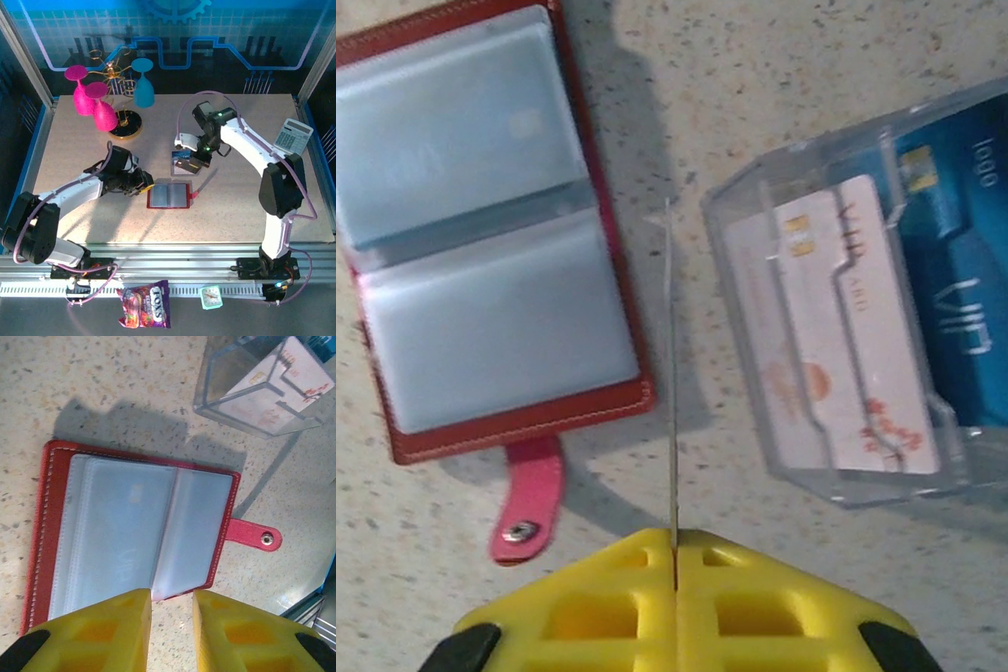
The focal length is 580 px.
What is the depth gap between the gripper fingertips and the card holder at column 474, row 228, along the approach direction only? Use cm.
13.5cm

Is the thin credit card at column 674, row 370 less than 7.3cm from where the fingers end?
no

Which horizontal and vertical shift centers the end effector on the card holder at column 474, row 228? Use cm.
left by 7.1cm and up by 1.8cm

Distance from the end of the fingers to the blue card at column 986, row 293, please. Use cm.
11.3cm

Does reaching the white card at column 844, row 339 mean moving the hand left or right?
right

